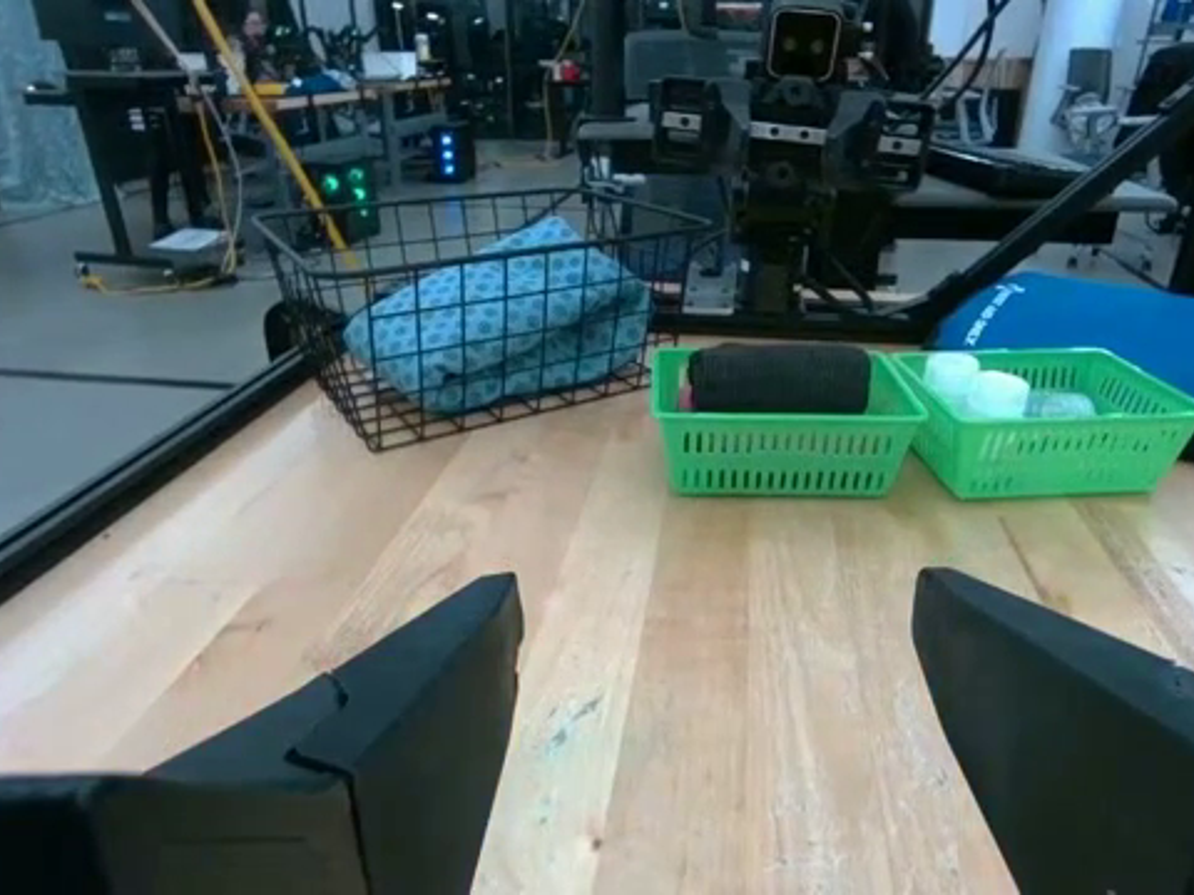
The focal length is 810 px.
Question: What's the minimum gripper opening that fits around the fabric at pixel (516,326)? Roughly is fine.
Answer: roughly 11 centimetres

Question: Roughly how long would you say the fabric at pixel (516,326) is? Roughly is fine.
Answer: roughly 20 centimetres

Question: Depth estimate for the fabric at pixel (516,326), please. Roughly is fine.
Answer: roughly 58 centimetres

